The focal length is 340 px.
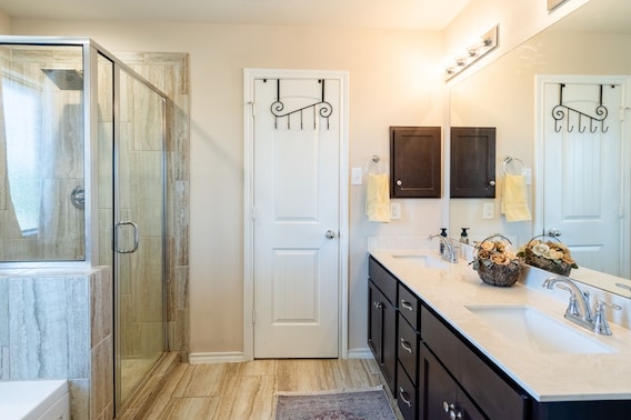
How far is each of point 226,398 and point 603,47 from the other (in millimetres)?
2664

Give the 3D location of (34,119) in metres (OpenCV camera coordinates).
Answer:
(-1.63, -0.53, 1.91)

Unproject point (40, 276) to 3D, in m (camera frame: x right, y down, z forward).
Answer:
(-1.27, 0.30, 1.54)

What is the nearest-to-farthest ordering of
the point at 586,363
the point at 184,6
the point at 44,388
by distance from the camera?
the point at 586,363, the point at 44,388, the point at 184,6

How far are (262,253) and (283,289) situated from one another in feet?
1.06

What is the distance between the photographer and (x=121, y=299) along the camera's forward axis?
2.04 m

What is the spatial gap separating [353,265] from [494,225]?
1.04 meters

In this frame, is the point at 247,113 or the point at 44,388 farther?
the point at 247,113

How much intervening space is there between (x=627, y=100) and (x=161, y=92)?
262 centimetres

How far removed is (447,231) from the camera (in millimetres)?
2577

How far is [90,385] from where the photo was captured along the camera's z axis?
5.14 feet

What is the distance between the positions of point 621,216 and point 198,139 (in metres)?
2.45

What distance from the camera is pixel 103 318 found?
1.66m

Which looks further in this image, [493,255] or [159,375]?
[159,375]

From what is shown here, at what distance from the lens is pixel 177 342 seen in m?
2.58

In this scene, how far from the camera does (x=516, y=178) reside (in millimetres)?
1834

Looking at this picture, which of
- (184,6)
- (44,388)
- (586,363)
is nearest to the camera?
(586,363)

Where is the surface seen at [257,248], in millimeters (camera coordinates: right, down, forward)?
(-451, 292, 2590)

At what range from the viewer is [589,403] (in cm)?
86

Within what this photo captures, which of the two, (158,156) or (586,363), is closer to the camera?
(586,363)

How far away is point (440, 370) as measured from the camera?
140 centimetres

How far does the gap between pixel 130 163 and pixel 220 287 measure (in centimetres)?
110

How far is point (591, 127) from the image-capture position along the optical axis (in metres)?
1.39
